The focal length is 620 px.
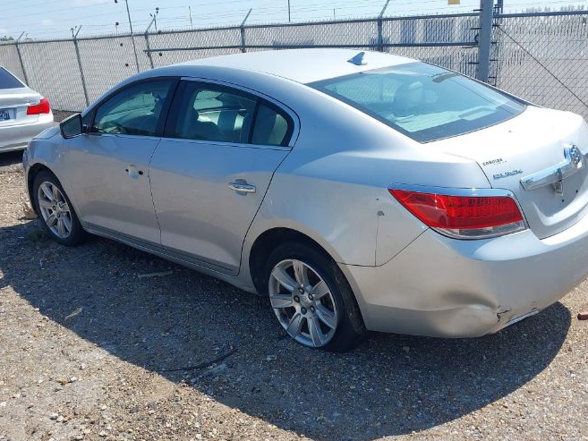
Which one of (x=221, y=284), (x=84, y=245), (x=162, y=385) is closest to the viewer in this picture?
(x=162, y=385)

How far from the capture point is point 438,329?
3.15 metres

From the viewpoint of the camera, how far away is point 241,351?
12.5 ft

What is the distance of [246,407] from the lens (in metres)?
3.25

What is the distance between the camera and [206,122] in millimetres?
4172

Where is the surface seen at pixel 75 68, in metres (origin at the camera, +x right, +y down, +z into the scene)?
(-5.28, -3.68, 15.26)

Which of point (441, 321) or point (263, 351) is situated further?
point (263, 351)

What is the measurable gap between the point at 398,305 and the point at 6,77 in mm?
8939

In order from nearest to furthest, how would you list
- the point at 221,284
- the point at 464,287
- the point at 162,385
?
the point at 464,287
the point at 162,385
the point at 221,284

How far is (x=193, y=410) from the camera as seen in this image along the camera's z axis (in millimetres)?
3258

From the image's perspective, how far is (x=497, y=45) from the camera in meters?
8.15

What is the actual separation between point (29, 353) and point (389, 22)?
6.98 metres

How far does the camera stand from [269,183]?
3.59 m

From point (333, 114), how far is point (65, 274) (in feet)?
9.69

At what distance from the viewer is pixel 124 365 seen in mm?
3745

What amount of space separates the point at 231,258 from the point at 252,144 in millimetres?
753

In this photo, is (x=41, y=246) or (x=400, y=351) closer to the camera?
(x=400, y=351)

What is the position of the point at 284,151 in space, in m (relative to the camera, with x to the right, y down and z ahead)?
(-0.06, -0.40, 3.59)

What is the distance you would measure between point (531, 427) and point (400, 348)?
95 centimetres

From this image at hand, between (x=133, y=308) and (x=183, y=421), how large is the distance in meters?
1.52

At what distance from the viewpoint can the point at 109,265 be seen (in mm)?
5344

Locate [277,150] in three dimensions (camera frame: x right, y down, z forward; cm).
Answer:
(-9, -41, 362)

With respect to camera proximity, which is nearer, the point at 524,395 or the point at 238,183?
the point at 524,395
